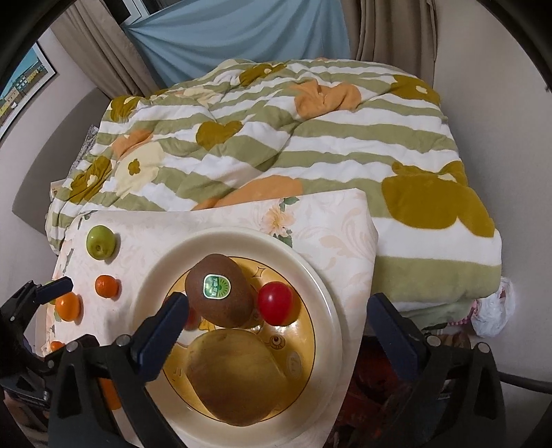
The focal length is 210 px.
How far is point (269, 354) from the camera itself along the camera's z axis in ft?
0.392

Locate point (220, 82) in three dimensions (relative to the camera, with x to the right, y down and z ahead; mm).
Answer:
(-255, -705, 760)

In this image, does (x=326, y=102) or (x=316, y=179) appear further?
(x=326, y=102)

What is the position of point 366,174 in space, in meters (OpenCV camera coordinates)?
(0.171, -0.116, 0.362)

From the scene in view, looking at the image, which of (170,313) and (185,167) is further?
(185,167)

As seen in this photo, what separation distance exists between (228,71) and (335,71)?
50.4cm

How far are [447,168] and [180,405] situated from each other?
589 mm

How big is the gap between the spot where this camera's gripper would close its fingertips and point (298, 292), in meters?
0.041

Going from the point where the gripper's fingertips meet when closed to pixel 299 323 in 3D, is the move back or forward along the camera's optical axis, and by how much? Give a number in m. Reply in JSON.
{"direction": "forward", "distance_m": 0.030}

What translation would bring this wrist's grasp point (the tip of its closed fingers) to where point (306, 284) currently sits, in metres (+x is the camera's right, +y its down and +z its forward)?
(0.021, 0.000, 0.024)

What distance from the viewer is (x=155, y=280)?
0.618ft

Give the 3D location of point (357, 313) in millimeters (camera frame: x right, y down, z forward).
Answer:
(63, 60, 148)

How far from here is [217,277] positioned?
5.91 inches

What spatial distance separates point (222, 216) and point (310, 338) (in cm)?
17.2

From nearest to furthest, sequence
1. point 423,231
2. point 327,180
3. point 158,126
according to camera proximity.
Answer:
point 423,231 → point 327,180 → point 158,126

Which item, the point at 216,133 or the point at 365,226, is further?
the point at 216,133

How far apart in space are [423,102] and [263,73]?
2.206ft

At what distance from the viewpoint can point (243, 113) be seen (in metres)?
0.633

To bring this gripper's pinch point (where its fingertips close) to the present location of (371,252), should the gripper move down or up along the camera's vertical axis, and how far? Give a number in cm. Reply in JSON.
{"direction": "up", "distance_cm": 2.2}

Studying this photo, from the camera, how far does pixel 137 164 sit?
63.3 cm

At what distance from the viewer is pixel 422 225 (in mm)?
269

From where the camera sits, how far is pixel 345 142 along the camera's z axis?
48.3 cm

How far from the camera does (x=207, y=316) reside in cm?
15.2

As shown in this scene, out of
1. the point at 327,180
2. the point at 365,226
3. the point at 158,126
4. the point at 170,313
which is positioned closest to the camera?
the point at 170,313

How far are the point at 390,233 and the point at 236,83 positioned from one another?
881 mm

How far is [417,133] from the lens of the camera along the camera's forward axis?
1.370ft

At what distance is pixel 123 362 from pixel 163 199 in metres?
0.559
